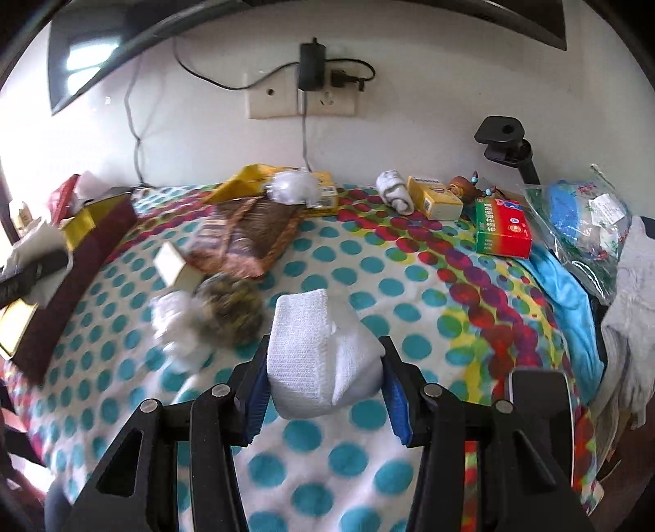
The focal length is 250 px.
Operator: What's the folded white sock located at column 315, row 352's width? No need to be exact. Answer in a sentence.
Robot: From the image, the width of the folded white sock located at column 315, row 352 is estimated at 4cm.
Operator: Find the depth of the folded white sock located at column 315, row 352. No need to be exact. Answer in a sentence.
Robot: In this image, the depth of the folded white sock located at column 315, row 352 is roughly 9cm.
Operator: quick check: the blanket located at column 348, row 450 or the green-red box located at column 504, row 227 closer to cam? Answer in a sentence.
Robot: Comparing the blanket located at column 348, row 450 with the green-red box located at column 504, row 227, the nearer to the camera is the blanket.
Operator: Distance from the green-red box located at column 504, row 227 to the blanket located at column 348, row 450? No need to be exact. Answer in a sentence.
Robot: A straight line from the blanket located at column 348, row 450 to the green-red box located at column 504, row 227 would be 29cm long.
